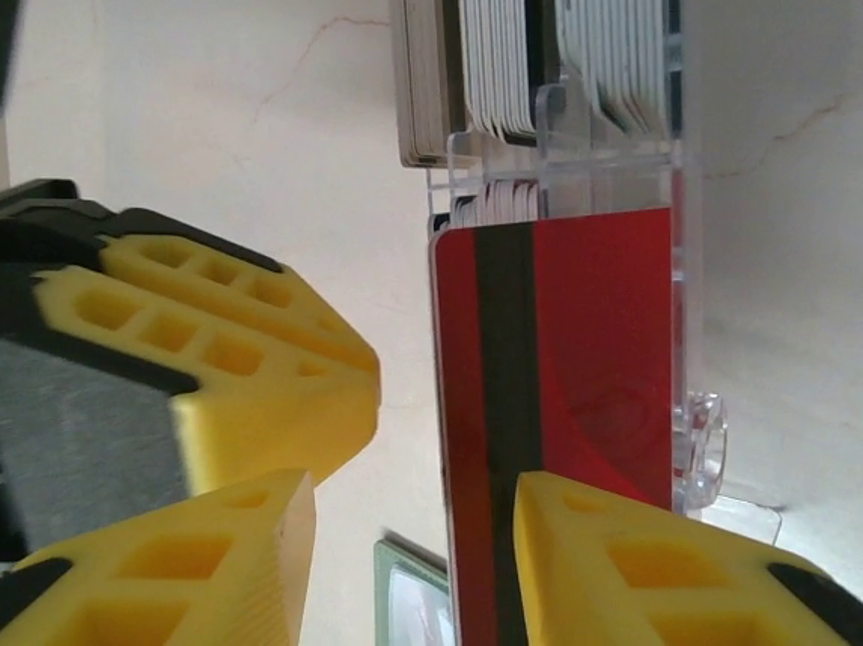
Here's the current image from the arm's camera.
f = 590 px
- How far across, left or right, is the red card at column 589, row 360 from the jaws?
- Best guess: 2.6 cm right.
